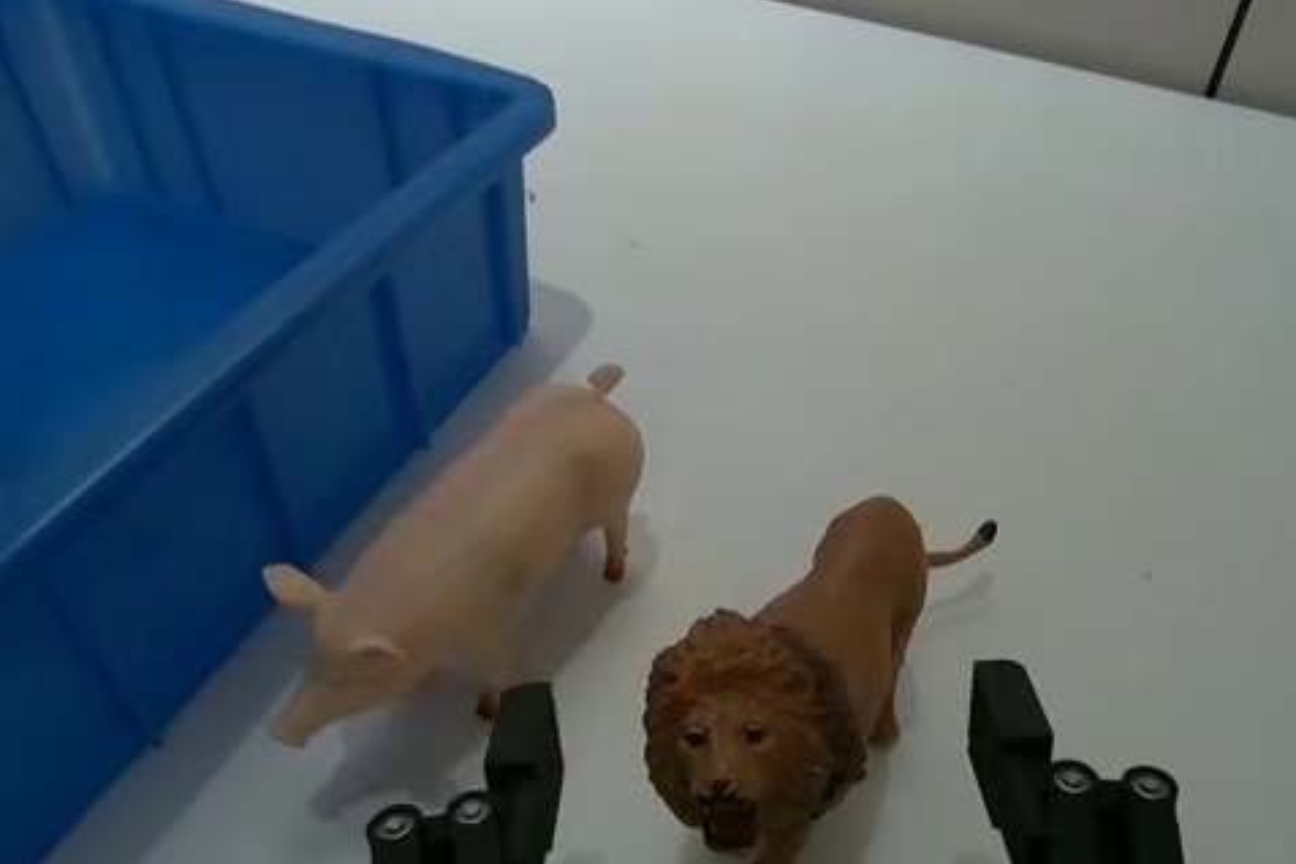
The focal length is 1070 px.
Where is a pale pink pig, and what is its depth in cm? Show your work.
Pixel: (482, 555)
Edges: (288, 699), (643, 463)
Apparent size = √((643 − 288)² + (699 − 463)²) = 426 px
Real size ≈ 8.4 cm
Depth = focal length × real size / apparent size = 1070 × 8.4 / 426 = 21.1 cm
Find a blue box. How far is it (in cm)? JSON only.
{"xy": [455, 281], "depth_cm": 26.7}
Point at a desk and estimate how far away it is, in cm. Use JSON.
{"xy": [1093, 243], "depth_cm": 37.6}
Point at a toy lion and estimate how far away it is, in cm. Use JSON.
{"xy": [808, 661], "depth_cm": 17.1}
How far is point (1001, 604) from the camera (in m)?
0.258
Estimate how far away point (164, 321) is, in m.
0.303
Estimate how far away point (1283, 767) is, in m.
0.231
